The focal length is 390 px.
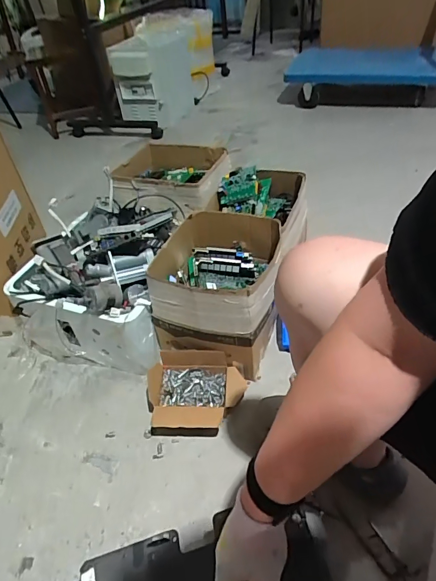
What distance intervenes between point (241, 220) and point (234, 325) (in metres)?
0.275

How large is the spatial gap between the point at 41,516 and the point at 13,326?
1.725 feet

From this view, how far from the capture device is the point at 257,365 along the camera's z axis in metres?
0.952

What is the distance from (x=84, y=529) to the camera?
2.468 feet

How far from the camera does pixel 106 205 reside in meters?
1.098

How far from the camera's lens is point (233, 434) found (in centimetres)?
85.6

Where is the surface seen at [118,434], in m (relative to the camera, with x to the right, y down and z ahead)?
(-0.227, 0.328, 0.896)

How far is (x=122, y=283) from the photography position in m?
0.911

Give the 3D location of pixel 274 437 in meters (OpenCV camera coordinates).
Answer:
(0.059, 0.155, 0.414)

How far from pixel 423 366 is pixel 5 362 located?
1.043 meters

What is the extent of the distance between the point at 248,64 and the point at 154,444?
2377 millimetres

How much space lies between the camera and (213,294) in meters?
0.786

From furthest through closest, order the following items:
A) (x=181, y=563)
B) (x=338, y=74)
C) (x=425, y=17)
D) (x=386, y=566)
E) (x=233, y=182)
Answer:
(x=425, y=17)
(x=338, y=74)
(x=233, y=182)
(x=386, y=566)
(x=181, y=563)

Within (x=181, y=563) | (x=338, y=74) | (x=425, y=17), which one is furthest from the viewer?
(x=425, y=17)

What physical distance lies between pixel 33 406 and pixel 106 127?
1395 mm

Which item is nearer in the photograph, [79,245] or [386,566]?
[386,566]

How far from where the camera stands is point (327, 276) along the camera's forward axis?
431mm

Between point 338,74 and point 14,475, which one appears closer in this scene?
point 14,475

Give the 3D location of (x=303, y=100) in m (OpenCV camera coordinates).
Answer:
(0.436, -0.964, 1.997)

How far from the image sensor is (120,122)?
6.051ft

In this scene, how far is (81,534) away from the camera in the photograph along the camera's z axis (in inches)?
29.38

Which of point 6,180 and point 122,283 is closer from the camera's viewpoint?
point 122,283

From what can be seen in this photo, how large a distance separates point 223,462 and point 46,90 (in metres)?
1.994
